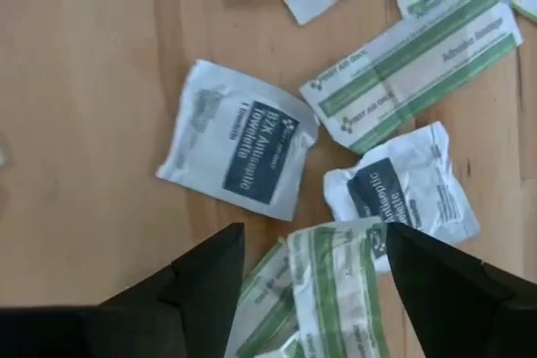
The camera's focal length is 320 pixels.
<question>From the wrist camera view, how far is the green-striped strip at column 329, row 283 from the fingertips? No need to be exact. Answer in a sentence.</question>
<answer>The green-striped strip at column 329, row 283 is 3 cm away.</answer>
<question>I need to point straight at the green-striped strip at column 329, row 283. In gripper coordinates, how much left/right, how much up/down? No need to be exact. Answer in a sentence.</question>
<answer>It's 1 cm to the right and 3 cm down.</answer>
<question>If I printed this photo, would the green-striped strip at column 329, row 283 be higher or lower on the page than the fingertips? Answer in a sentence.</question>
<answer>The green-striped strip at column 329, row 283 is lower in the photo.</answer>
